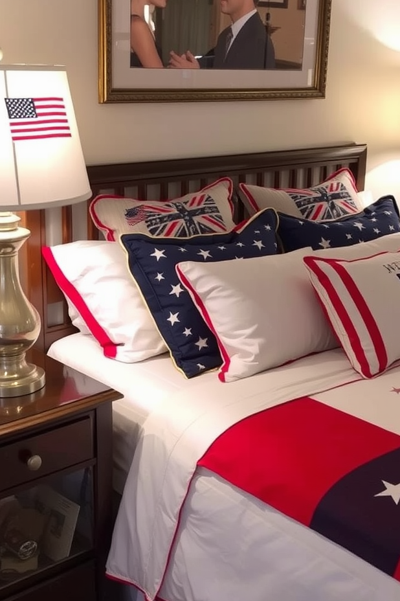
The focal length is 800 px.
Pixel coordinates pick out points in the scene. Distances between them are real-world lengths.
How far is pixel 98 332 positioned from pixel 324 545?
917 mm

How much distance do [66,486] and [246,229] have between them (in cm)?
90

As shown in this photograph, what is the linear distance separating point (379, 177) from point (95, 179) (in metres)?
1.45

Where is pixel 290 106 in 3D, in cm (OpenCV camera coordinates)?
(33, -71, 290)

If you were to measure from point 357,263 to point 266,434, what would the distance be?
2.07 feet

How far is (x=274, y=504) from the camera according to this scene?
64.5 inches

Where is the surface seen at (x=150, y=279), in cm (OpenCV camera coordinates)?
(-13, -6, 213)

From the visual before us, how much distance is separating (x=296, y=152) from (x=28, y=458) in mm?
1559

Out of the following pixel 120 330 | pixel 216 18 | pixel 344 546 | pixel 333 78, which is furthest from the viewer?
pixel 333 78

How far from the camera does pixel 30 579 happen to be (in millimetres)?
1909

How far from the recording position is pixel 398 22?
10.5 ft

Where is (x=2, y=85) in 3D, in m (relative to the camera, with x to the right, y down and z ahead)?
(-0.41, -0.45, 1.67)

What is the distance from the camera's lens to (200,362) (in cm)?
209

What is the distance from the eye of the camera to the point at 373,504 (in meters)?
1.53

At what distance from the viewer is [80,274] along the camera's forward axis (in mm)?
2210

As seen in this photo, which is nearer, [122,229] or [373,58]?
[122,229]

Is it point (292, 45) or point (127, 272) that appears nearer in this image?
point (127, 272)

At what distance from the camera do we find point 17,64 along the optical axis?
1.95 metres

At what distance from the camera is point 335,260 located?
86.7 inches

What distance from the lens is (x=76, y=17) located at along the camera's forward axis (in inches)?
88.9

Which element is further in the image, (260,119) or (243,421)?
(260,119)

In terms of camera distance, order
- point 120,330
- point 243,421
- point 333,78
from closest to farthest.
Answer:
point 243,421 < point 120,330 < point 333,78

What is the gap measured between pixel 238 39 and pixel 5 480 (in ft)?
5.32
